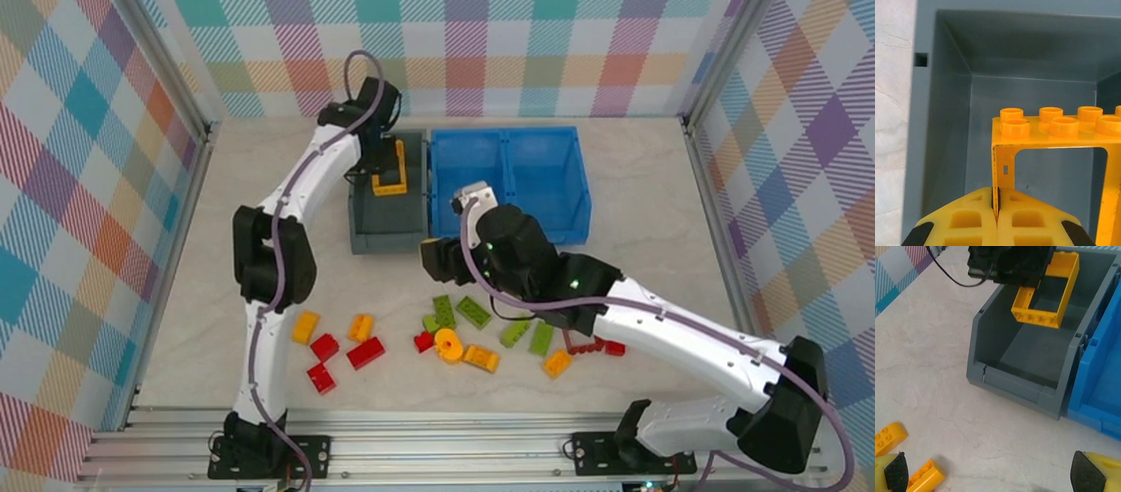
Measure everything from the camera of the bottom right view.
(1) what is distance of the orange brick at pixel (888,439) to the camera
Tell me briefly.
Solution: The orange brick at pixel (888,439) appears at a camera distance of 38.7 cm.
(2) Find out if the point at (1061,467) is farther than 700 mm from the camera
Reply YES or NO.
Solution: NO
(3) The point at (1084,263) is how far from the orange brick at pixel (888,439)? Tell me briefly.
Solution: Going straight from the orange brick at pixel (888,439) to the point at (1084,263) covers 41.9 cm.
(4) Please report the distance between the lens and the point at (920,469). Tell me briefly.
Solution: The point at (920,469) is at a depth of 34.8 cm.
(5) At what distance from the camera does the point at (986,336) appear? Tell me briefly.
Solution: The distance from the camera to the point at (986,336) is 38.7 cm.
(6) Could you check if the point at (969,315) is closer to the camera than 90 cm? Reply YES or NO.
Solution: YES
